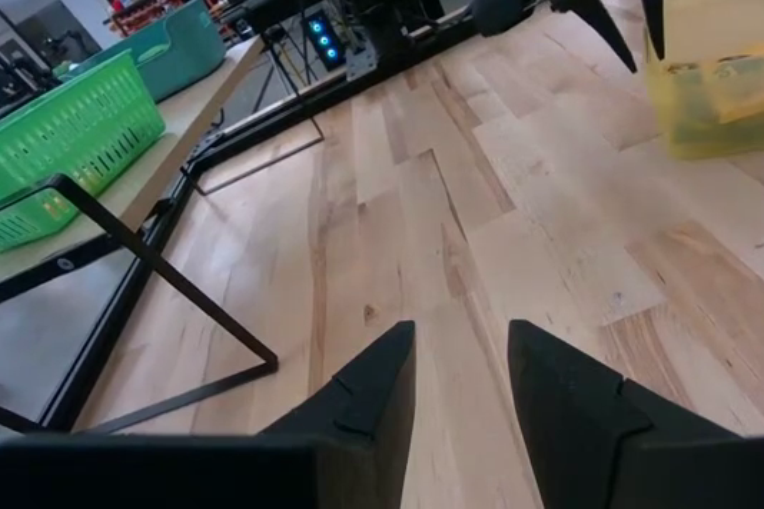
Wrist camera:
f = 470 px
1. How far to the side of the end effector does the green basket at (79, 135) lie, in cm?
Left by 22.0 centimetres.
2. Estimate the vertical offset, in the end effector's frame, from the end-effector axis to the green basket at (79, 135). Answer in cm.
Up by 2.9 centimetres.
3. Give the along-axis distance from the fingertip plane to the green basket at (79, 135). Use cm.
19.2 centimetres.
